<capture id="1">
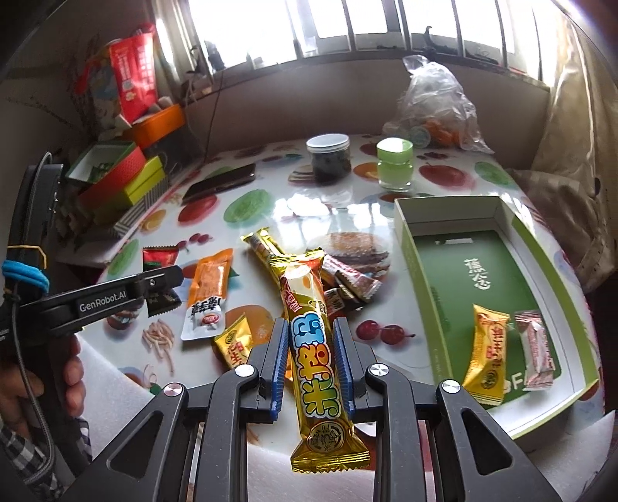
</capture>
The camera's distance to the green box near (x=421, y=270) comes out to 171 millimeters.
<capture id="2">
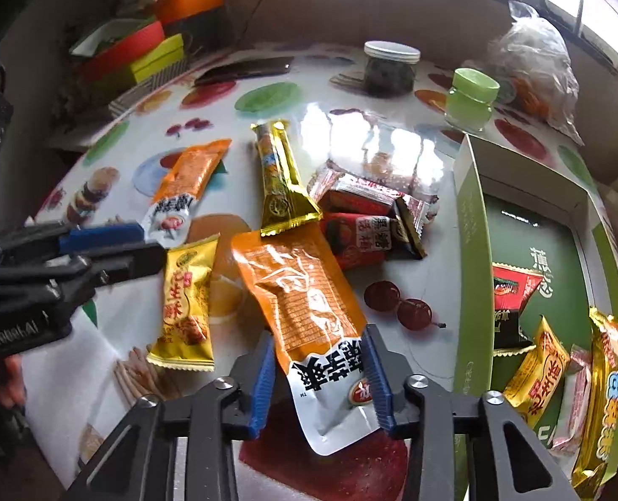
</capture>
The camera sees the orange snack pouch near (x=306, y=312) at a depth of 121 millimeters.
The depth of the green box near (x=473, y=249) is 125 millimeters.
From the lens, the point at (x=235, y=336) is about 130 millimeters away.
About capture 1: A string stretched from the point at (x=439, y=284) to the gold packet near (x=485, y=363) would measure 91 millimeters.
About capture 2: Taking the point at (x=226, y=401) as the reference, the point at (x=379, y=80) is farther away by 197 millimeters.
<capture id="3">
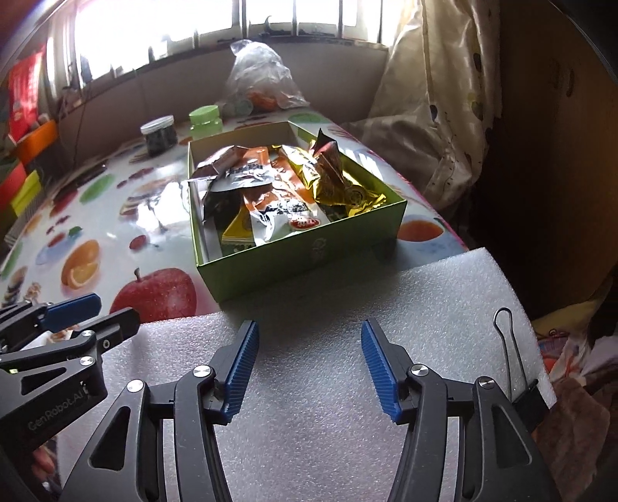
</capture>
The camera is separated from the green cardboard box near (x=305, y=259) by 153 millimeters.
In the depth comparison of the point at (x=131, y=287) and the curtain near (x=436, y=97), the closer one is the point at (x=131, y=287).
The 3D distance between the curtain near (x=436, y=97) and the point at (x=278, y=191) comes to 543 millimeters.
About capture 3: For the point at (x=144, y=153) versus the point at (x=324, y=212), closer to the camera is the point at (x=324, y=212).
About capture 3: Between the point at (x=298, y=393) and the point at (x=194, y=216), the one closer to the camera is the point at (x=298, y=393).
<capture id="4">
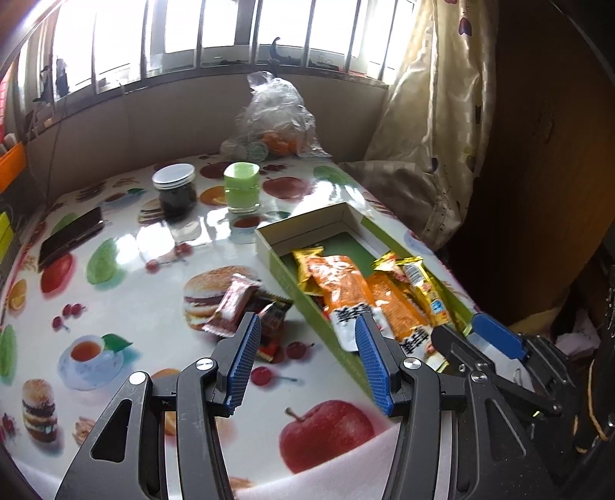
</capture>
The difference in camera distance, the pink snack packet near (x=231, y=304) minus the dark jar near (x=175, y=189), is -89 millimeters.
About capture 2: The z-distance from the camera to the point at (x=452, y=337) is 118 millimeters.
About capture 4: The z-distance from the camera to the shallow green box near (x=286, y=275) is 234 millimeters.
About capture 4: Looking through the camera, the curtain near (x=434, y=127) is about 503 millimeters away.
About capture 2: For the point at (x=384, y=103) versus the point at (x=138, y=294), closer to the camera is the point at (x=138, y=294).
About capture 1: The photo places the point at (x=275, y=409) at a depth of 65 millimeters.
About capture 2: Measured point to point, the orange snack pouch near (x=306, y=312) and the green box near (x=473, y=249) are 99 millimeters apart.
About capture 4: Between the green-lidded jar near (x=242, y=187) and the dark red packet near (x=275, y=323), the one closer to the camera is the dark red packet.
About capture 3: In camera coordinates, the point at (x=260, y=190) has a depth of 180 millimeters.
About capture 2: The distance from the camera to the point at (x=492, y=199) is 166 millimeters.
